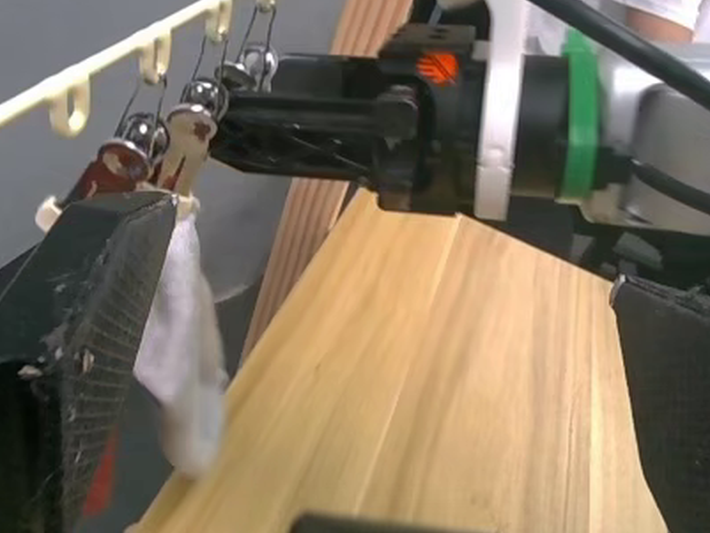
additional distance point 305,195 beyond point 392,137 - 33.9 cm
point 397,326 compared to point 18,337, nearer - point 18,337
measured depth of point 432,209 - 23.0 cm
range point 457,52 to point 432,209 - 5.1 cm
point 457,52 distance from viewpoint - 21.5 cm
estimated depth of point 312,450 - 44.5 cm
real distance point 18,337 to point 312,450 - 39.5 cm
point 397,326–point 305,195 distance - 12.5 cm
